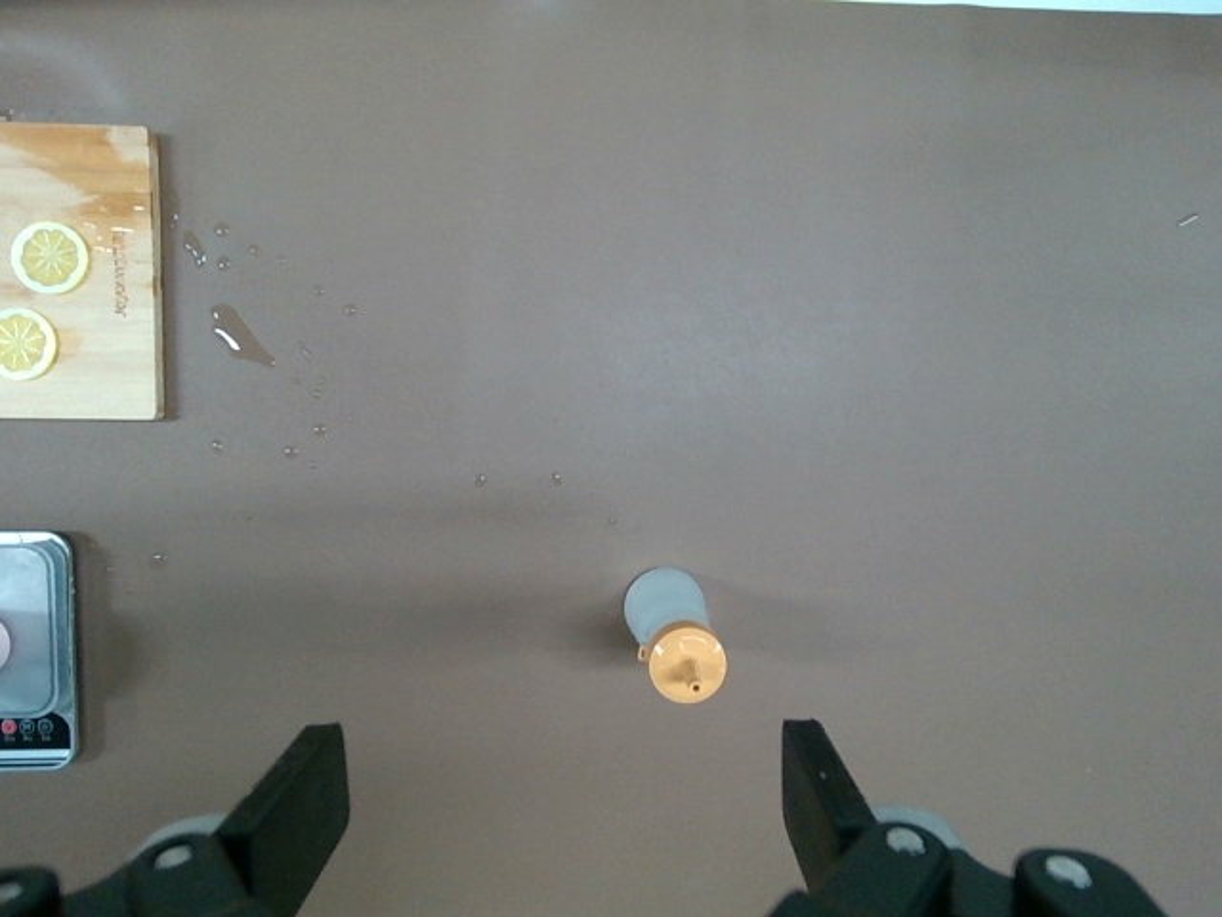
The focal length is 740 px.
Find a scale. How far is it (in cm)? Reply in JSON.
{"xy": [35, 558], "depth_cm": 59.9}
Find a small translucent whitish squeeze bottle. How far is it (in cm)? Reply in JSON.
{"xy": [663, 602], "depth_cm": 59.4}
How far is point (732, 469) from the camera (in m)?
0.653
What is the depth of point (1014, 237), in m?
0.649
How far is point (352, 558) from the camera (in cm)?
64.5
